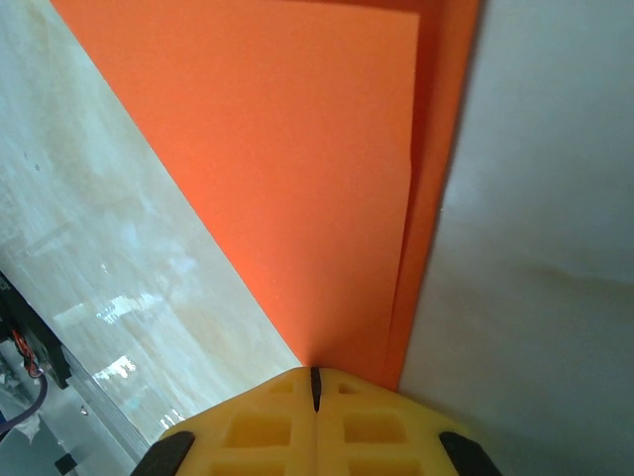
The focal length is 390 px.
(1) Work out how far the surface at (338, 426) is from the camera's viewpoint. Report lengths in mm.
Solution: 66
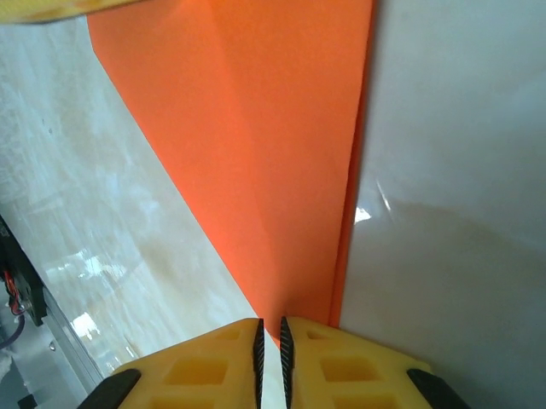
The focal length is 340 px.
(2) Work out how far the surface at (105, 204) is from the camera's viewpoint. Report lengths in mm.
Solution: 157
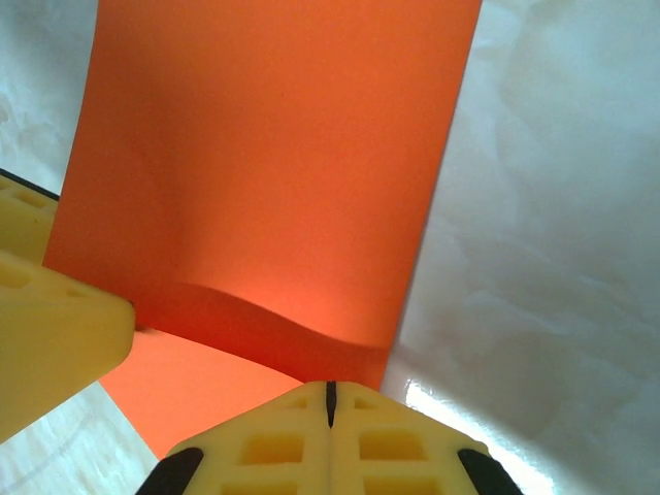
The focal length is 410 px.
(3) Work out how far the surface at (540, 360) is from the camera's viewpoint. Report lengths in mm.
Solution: 91
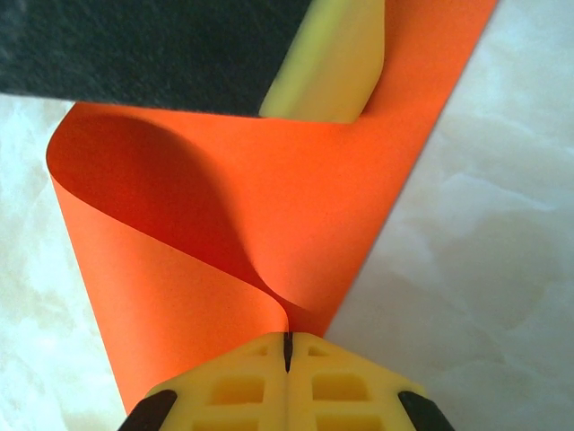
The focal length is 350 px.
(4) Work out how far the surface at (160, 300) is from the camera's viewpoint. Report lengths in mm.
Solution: 108
